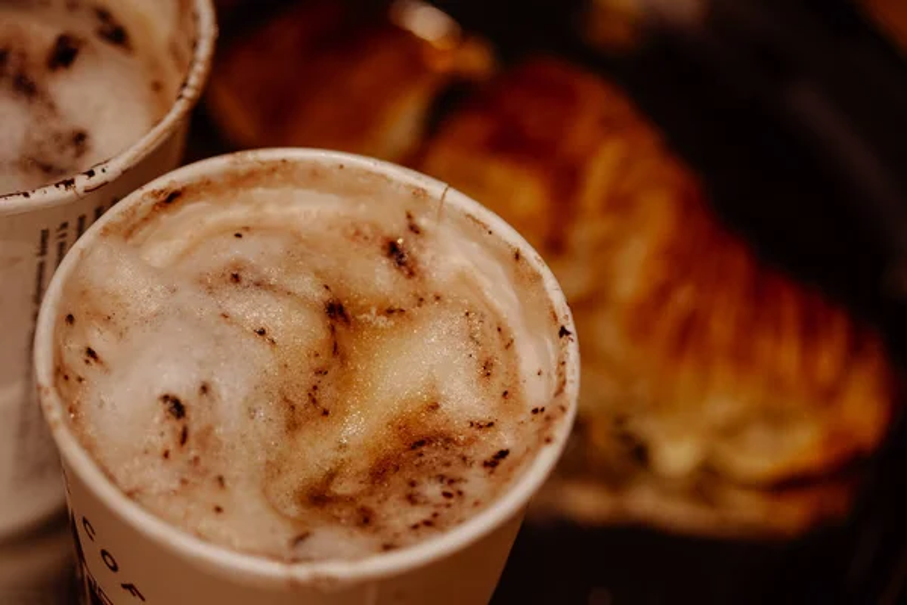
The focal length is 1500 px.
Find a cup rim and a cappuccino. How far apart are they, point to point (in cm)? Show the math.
Cup rim: at (253, 561), depth ~ 19.7 cm
Cappuccino: at (312, 360), depth ~ 23.0 cm
Offset across the image ~ 2.5 cm
Depth offset = 23.0 - 19.7 = 3.3 cm
Straight-line distance = sqrt(offset across the image**2 + depth offset**2) = sqrt(2.5**2 + 3.3**2) = 4.1 cm
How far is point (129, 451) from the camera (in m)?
0.21
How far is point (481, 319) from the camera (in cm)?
24.0
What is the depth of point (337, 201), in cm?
24.5
